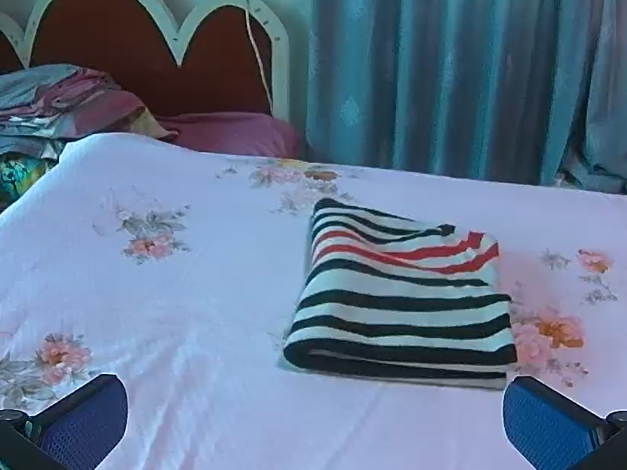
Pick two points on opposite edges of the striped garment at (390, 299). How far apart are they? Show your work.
True span ≈ 22.2 cm
Opposite edges: (306, 281), (509, 325)
Span in pixels = √((509 − 306)² + (325 − 281)²) = 208 px
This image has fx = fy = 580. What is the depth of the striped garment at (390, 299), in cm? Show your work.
Depth = focal length × true span / span in pixels = 580 × 22.2 / 208 = 61.9 cm
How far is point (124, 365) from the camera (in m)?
0.54
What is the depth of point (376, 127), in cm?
190.5
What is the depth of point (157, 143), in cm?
96.1
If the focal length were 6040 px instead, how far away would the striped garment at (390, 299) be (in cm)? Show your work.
Depth = focal length × true span / span in pixels = 6040 × 22.2 / 208 = 644.7 cm
